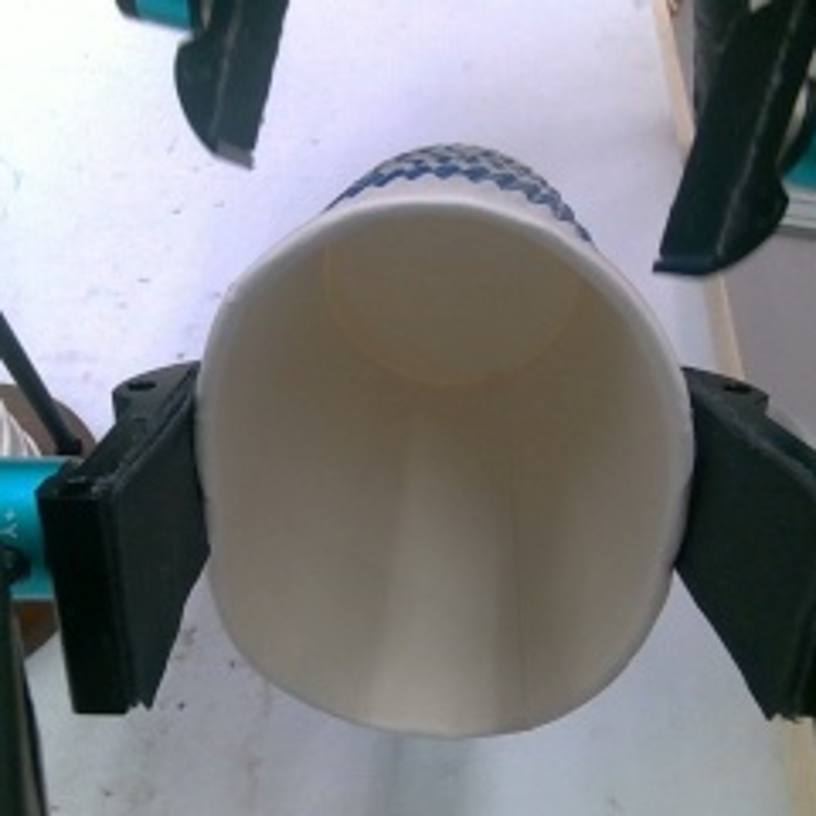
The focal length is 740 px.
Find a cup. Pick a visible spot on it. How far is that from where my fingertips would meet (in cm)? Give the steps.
Where the fingertips would meet: at (426, 456), depth ≈ 11.4 cm
Cup: at (447, 436), depth ≈ 16.5 cm
Forward = object depth - fingertip depth = 16.5 - 11.4 = 5.1 cm
Right of the fingertips ≈ 0.9 cm
Down from the fingertips ≈ -0.1 cm
Distance = √(forward² + right² + down²) = √(5.1² + 0.9² + (-0.1)²) = 5.2 cm
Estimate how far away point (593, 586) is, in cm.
10.4
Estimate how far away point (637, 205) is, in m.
0.320
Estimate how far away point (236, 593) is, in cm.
10.1
